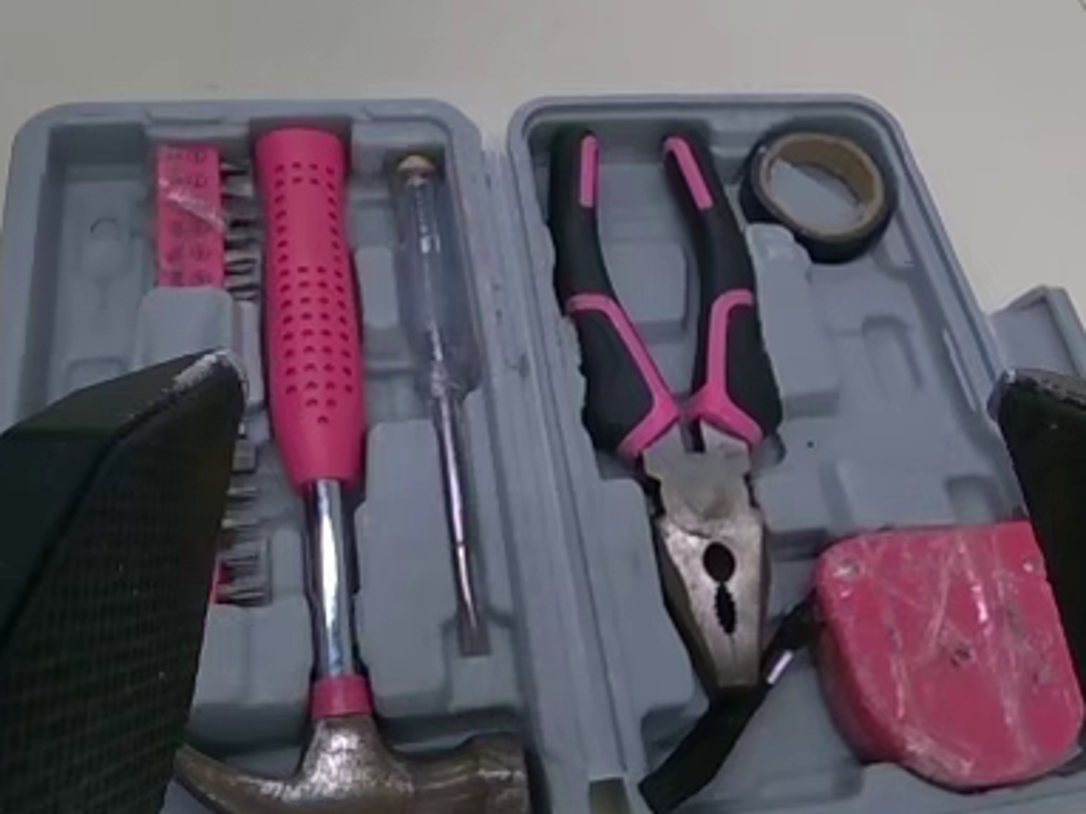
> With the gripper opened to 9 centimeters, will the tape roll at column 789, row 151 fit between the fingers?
yes
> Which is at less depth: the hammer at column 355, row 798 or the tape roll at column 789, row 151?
the hammer
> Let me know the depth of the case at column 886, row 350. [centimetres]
about 30.2 centimeters
